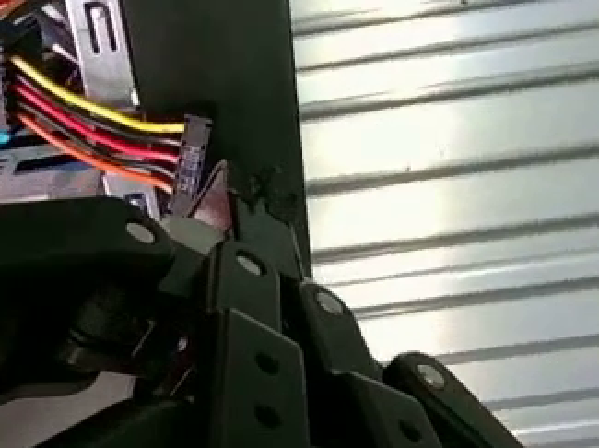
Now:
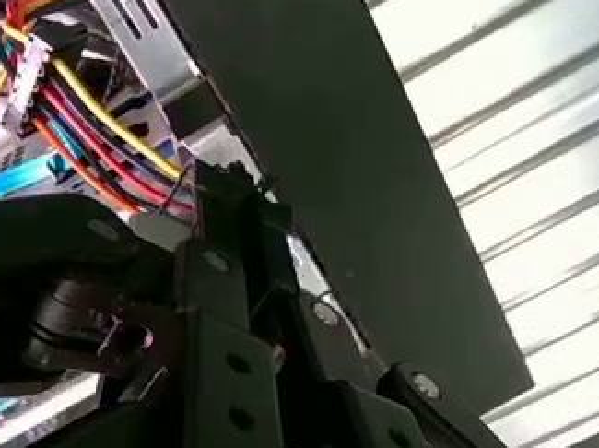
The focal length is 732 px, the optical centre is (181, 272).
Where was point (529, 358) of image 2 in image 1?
out of view
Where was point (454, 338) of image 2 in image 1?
hidden
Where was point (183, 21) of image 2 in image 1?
[138, 54]
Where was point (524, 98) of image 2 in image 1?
[424, 245]
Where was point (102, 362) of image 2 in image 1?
on the gripper
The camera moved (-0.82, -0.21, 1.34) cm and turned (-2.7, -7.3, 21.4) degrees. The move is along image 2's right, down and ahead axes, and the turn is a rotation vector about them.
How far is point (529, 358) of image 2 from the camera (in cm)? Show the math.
Match in image 1: out of view, so can't triangulate
Estimated depth: about 43.4 cm
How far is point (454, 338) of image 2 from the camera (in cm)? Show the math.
Match in image 1: hidden, so can't triangulate
Estimated depth: about 19.8 cm
